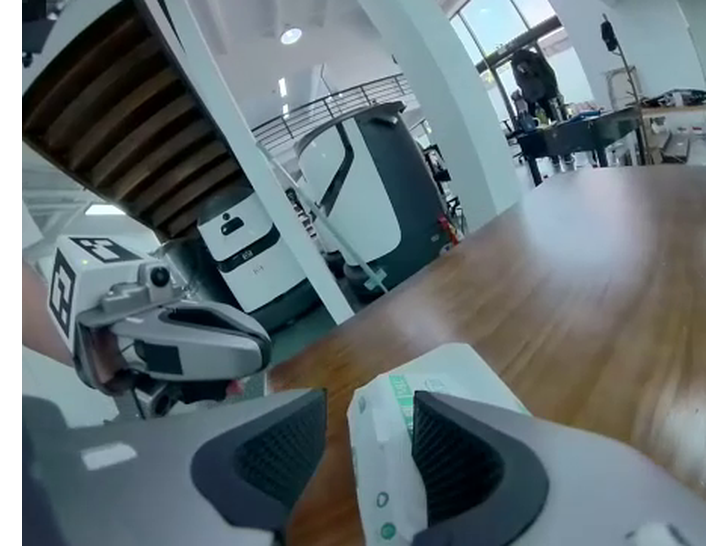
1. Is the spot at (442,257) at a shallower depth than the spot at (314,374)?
No
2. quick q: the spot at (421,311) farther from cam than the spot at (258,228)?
No
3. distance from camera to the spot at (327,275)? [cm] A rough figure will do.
105 centimetres
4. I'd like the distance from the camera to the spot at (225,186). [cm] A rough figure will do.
219 centimetres
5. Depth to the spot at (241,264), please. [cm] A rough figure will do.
153 centimetres
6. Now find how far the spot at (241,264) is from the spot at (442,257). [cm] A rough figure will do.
149 centimetres
